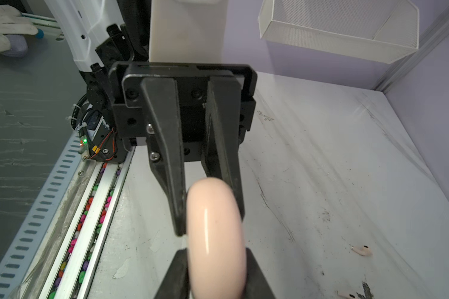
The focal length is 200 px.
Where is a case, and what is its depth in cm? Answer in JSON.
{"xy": [215, 219], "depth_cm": 7.1}
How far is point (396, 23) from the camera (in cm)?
47.3
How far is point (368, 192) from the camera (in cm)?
43.7
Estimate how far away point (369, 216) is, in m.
0.405
